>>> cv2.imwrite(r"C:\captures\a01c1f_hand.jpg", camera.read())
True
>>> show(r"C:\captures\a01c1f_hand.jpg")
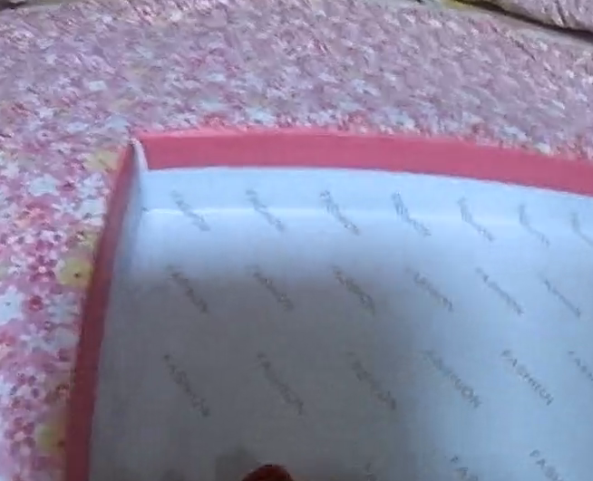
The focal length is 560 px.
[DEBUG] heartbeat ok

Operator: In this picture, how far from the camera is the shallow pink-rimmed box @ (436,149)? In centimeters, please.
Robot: 19.6 cm
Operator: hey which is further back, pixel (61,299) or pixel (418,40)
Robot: pixel (418,40)
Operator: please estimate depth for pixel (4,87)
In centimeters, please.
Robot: 29.4 cm
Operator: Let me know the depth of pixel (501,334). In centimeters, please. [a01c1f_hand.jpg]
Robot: 17.5 cm
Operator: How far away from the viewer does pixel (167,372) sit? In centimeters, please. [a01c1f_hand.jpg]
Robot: 15.3 cm
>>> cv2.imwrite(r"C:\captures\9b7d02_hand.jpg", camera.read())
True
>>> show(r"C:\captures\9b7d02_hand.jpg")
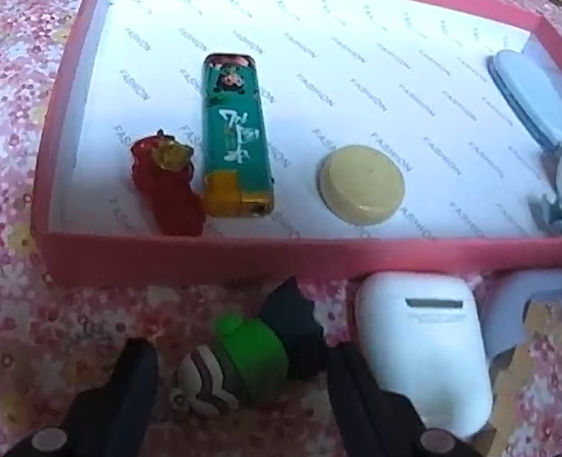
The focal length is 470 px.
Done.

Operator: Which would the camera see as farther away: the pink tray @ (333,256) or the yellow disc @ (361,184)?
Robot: the yellow disc
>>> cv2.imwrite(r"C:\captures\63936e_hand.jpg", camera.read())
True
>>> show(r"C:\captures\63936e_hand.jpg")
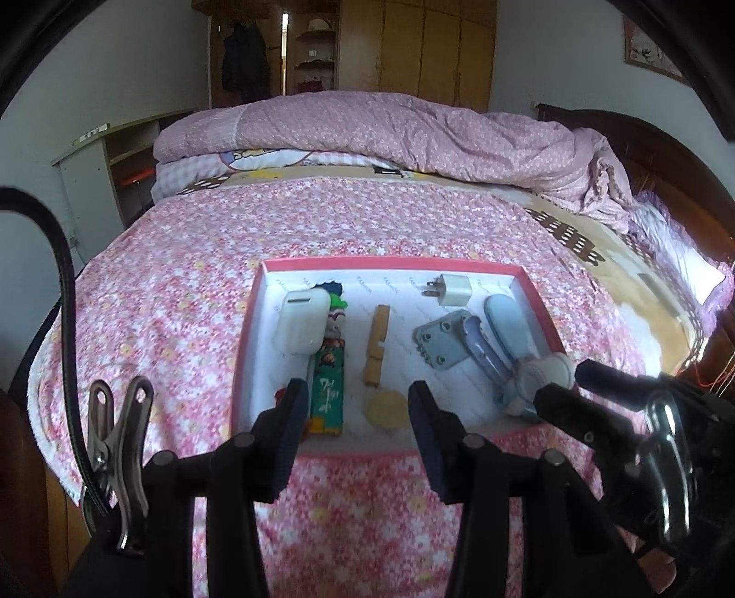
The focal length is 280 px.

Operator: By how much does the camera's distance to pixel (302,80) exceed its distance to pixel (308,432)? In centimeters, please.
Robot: 199.2 cm
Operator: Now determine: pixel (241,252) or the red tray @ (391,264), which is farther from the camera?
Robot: pixel (241,252)
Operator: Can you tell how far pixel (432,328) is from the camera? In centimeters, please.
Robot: 24.4 cm
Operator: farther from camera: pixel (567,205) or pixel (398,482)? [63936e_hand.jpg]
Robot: pixel (567,205)
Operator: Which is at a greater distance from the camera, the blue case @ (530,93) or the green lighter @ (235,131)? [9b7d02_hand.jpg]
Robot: the blue case
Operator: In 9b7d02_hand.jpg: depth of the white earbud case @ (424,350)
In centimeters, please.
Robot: 12.7 cm
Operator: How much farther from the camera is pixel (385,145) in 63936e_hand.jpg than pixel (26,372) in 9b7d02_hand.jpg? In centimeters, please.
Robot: 53.9 cm
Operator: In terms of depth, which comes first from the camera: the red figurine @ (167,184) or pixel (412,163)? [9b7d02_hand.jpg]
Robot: the red figurine @ (167,184)
